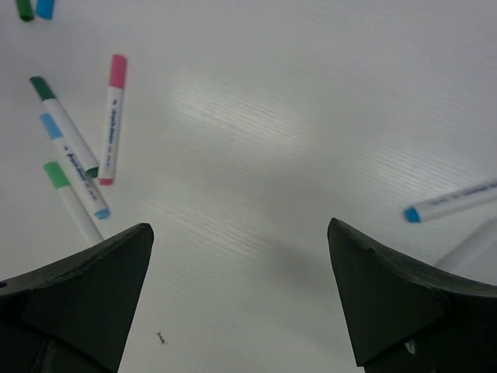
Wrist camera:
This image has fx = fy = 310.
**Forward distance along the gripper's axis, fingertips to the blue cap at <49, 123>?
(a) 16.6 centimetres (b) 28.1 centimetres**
a

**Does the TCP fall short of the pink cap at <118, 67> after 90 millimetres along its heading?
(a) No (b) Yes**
b

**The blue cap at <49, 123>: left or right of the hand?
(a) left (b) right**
a

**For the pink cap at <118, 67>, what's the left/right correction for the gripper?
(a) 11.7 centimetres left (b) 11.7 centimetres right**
a

